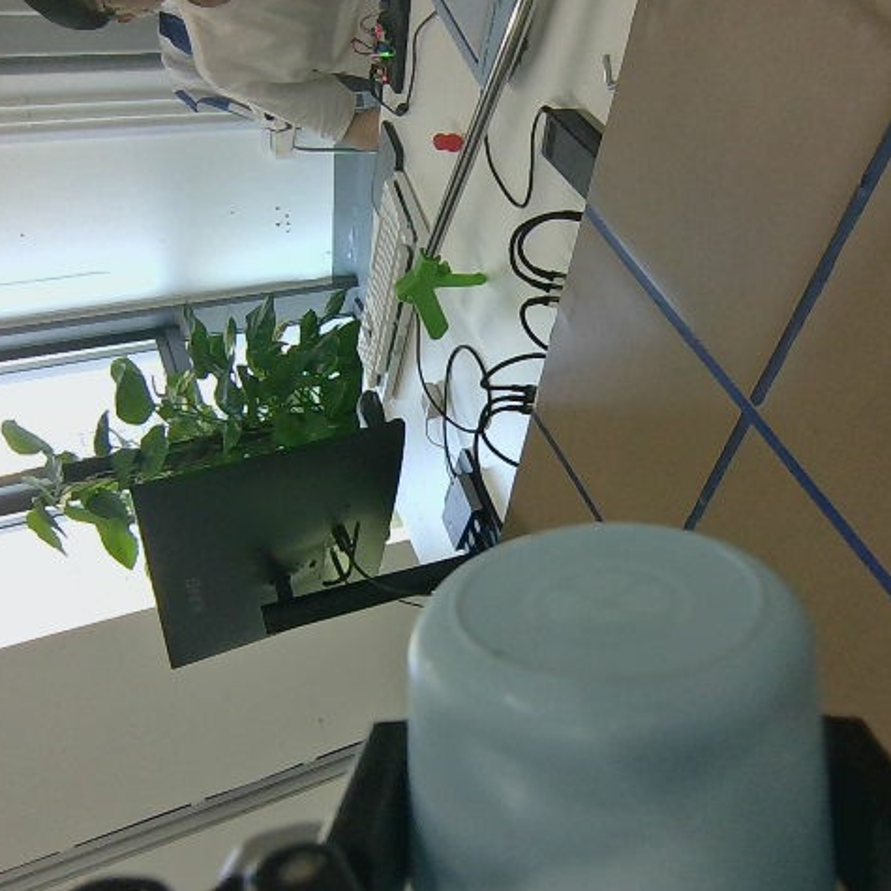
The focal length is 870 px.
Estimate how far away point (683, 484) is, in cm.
67.2
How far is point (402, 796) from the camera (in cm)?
13.2
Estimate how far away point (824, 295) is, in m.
0.501
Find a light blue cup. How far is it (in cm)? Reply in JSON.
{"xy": [614, 715], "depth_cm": 10.4}
